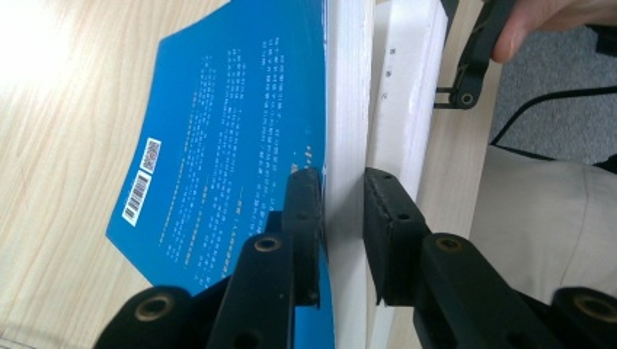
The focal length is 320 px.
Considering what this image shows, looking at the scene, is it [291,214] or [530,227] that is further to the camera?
[530,227]

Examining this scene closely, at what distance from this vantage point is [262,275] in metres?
0.061

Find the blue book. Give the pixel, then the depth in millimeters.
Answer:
[233, 138], 189 millimeters

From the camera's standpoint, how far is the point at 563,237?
345mm

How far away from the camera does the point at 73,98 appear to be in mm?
307

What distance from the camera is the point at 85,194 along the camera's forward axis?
11.49 inches

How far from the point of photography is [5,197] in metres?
0.292

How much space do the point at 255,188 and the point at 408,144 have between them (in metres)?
0.083

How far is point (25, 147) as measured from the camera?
29.9 cm

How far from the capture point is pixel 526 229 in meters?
0.351

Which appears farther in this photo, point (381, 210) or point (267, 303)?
point (381, 210)

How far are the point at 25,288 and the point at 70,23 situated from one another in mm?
259

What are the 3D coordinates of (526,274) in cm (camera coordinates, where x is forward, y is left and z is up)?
(34.5, -23.9, -10.9)

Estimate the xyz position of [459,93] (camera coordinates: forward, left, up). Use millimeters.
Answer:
(153, -73, 39)

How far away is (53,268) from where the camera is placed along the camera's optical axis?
11.06 inches

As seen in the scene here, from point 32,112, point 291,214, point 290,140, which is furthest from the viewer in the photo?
point 32,112

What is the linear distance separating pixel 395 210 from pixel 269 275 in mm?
38

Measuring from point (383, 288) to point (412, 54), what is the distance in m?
0.098
